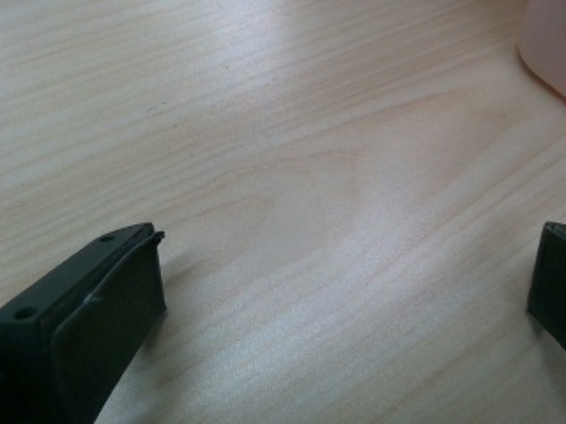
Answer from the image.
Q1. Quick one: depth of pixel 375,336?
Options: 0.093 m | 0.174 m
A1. 0.093 m

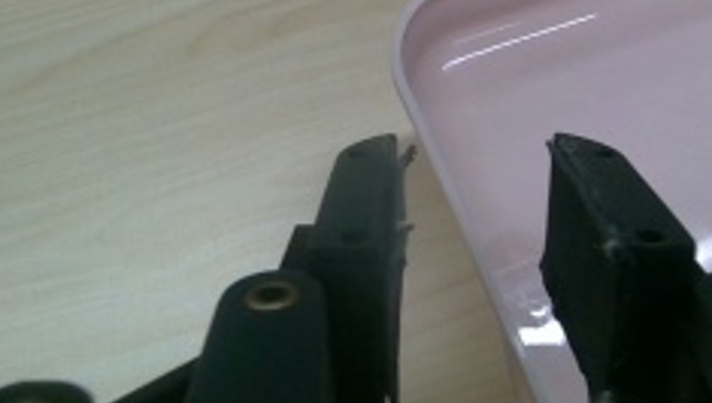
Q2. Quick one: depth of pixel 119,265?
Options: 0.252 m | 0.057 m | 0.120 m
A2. 0.252 m

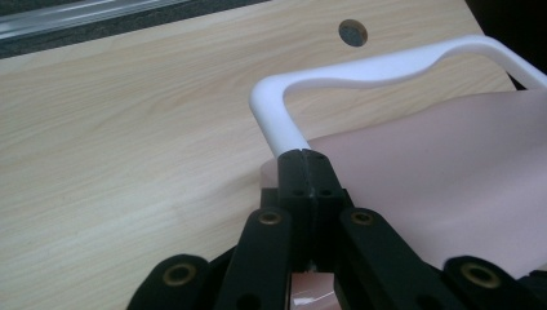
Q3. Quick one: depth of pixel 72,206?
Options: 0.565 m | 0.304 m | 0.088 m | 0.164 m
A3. 0.304 m

